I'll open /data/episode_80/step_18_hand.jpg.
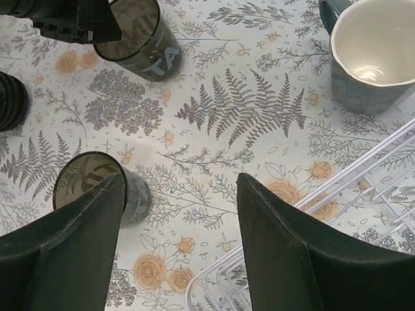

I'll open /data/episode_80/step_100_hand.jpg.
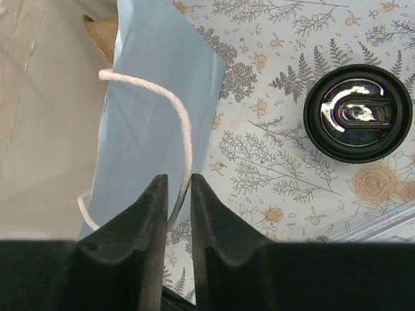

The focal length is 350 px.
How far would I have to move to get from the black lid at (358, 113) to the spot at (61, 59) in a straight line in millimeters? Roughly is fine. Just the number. 270
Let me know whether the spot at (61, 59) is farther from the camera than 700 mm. nope
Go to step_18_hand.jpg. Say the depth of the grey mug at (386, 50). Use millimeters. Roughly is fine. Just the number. 326
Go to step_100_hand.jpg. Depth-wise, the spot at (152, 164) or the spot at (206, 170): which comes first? spot at (152, 164)
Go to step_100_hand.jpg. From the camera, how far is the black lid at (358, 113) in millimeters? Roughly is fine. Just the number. 310
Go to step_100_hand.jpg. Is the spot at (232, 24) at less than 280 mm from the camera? nope
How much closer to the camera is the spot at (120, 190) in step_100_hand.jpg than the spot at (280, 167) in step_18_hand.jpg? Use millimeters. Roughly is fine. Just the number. 151
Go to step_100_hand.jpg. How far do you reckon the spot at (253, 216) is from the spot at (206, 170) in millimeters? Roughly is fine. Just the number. 83
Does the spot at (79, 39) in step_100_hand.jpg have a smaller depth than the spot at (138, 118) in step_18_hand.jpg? yep
